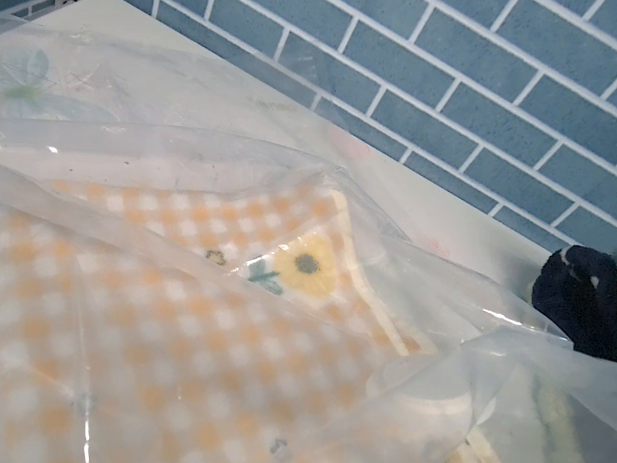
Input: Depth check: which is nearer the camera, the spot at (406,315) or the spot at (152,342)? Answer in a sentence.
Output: The spot at (152,342) is in front.
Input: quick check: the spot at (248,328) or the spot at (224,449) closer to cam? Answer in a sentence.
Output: I'd say the spot at (224,449).
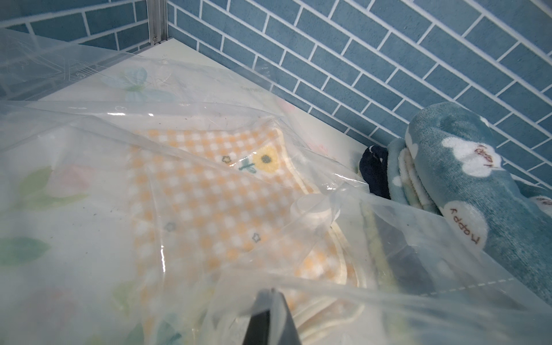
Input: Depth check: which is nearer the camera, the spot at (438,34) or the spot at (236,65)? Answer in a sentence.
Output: The spot at (438,34) is in front.
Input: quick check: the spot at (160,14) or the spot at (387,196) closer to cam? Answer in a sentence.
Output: I'd say the spot at (387,196).
